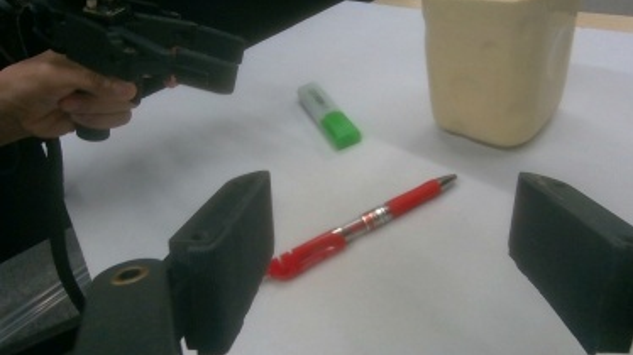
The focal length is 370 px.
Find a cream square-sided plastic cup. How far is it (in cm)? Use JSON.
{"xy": [500, 9], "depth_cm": 20.9}
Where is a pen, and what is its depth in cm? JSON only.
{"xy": [325, 245], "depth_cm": 22.9}
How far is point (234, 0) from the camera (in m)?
1.25
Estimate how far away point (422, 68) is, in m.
0.40
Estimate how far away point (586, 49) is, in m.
0.37
